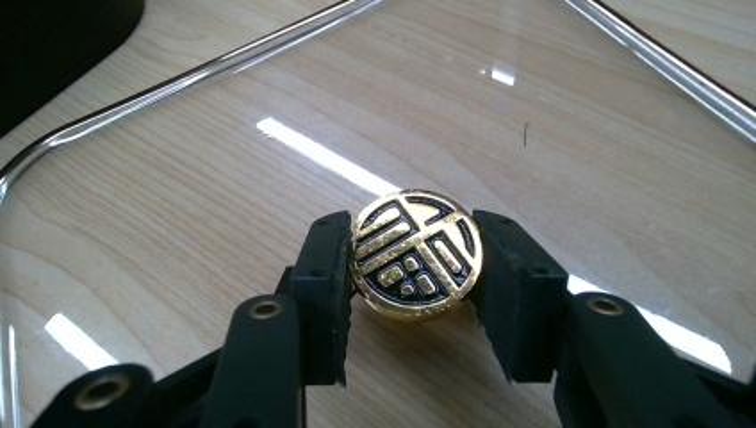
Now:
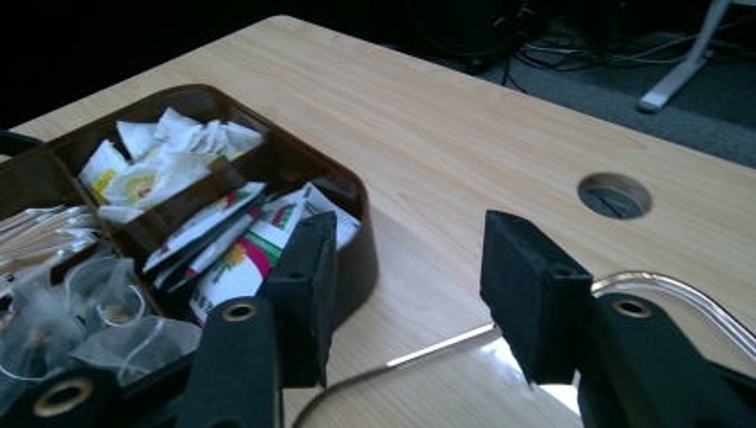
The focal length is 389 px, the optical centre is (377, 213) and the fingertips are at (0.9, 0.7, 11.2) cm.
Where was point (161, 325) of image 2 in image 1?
out of view
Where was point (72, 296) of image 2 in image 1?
out of view
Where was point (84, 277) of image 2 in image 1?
out of view
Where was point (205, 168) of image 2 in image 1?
out of view
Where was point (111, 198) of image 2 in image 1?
out of view
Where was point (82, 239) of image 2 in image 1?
out of view
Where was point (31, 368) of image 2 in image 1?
out of view
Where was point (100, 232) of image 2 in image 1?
out of view
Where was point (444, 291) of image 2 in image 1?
[230, 17]
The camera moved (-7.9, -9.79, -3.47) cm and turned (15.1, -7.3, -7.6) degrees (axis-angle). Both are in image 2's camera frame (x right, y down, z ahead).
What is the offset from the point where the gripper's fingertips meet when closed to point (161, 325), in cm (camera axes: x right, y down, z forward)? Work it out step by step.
In image 1: out of view, so can't triangulate
Estimated depth ≈ 17.9 cm
Right of the camera = (x - centre x) · depth / focal length = (161 - 377) · 17.9 / 389 = -9.9 cm
Down from the camera = (y - centre y) · depth / focal length = (325 - 213) · 17.9 / 389 = 5.2 cm
From the fingertips = (right, down, depth) - fingertips = (-9.9, 5.2, 17.9) - (0.9, 0.7, 11.2) = (-10.8, 4.5, 6.7) cm
If I closed now, would that point be between the fingertips? no
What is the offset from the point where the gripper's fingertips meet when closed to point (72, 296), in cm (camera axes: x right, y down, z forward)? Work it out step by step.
In image 1: out of view, so can't triangulate
Estimated depth ≈ 20.2 cm
Right of the camera ≈ -16.0 cm
Down from the camera ≈ 4.4 cm
From the fingertips = (right, down, depth) - fingertips = (-16.0, 4.4, 20.2) - (0.9, 0.7, 11.2) = (-16.9, 3.7, 9.0) cm
If I closed now, would that point be between the fingertips? no
